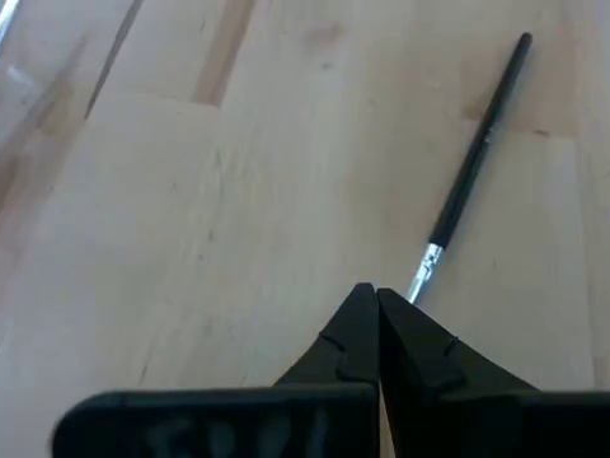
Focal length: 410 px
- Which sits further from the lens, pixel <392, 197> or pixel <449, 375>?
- Pixel <392, 197>
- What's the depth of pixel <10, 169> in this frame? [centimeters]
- 14.9 cm
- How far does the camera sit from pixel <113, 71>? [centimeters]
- 16.7 cm
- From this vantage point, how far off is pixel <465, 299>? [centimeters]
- 12.9 cm
